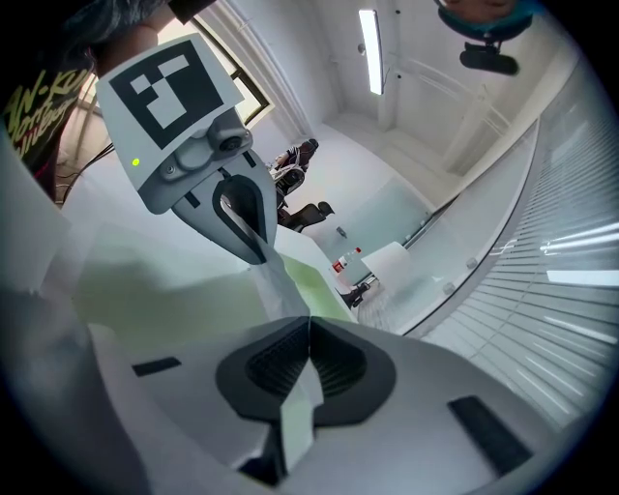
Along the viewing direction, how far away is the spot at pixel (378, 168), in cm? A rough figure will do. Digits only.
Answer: 197
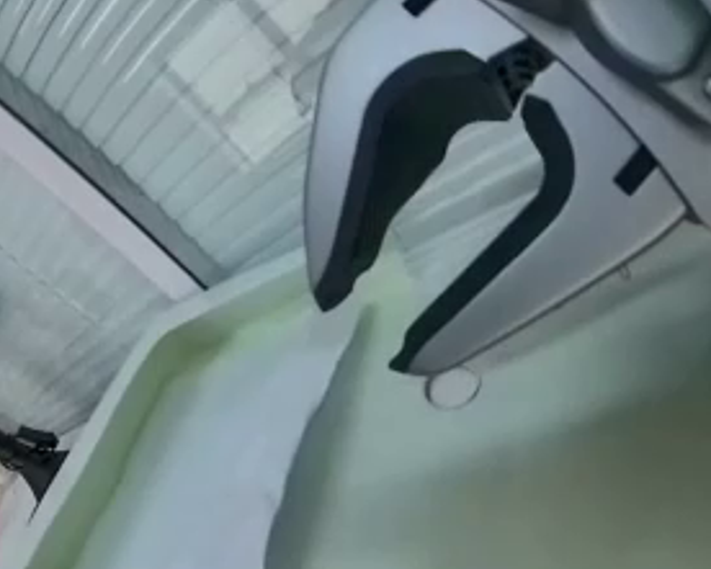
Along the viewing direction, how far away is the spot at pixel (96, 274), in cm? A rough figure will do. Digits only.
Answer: 33
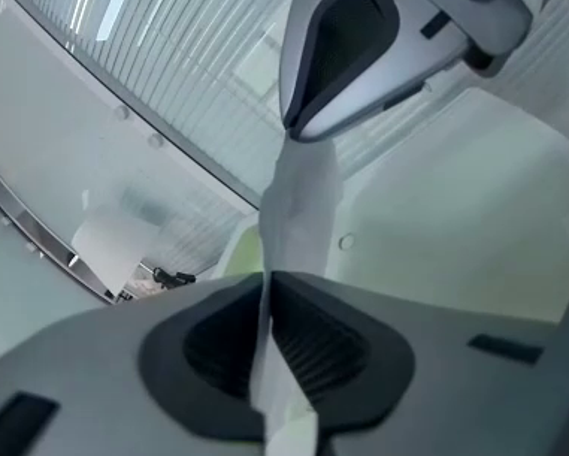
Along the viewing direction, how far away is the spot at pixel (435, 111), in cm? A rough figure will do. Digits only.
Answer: 31
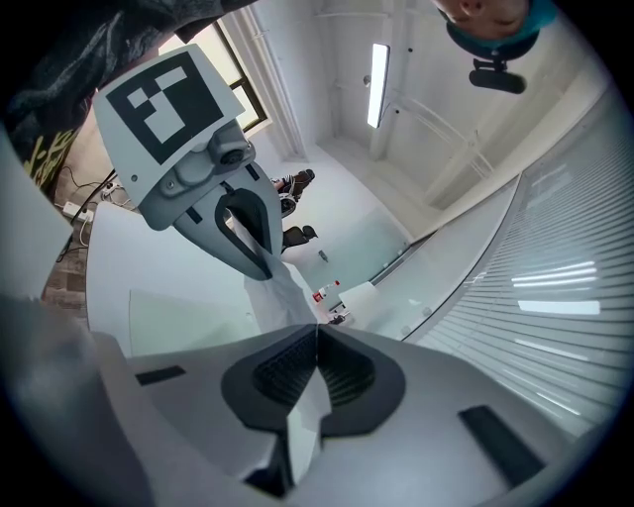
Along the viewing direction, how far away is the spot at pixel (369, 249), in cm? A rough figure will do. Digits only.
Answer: 211
